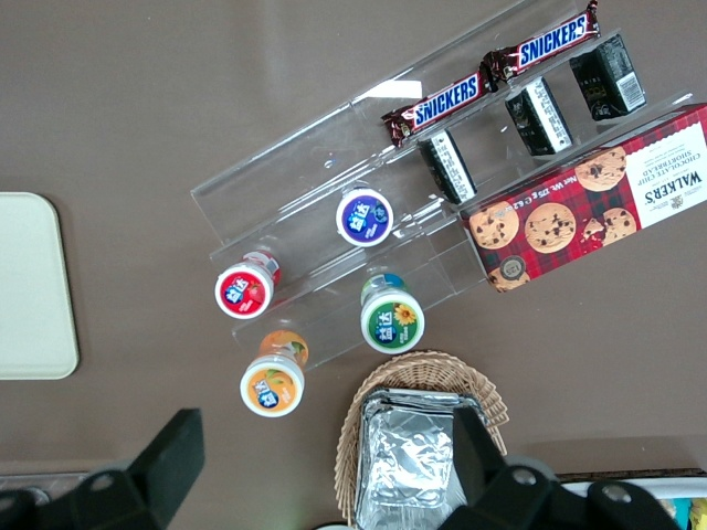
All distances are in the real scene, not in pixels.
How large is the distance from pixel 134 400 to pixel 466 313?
0.48 m

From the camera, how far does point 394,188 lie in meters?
0.57

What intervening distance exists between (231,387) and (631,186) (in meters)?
0.54

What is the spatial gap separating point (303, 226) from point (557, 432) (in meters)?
0.48

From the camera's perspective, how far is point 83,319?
599 millimetres

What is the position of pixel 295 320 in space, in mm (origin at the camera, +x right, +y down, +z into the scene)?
(-84, 77, 570)

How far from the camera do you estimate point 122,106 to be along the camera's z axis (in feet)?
1.77

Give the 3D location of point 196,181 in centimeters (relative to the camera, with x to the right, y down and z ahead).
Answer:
(-20.9, -10.2, 55.9)

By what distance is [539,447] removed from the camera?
65.6 centimetres

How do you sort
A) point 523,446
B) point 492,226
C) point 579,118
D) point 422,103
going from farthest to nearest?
point 523,446, point 579,118, point 422,103, point 492,226

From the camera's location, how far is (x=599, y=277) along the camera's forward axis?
0.59m

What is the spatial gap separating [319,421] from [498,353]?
0.27 metres

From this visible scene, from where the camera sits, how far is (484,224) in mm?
392

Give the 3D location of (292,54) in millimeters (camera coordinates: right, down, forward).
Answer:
(-82, -251, 533)

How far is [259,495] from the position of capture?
0.66m

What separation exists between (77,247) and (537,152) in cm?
57.3

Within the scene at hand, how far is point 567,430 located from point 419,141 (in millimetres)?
490

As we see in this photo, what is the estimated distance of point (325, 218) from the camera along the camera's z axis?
569mm

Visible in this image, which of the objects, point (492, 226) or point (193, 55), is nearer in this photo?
point (492, 226)

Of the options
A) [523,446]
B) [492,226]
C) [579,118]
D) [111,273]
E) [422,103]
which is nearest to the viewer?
[492,226]

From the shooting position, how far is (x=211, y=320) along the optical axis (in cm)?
59.9

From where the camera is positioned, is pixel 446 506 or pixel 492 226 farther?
pixel 446 506

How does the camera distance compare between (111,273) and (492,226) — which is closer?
(492,226)
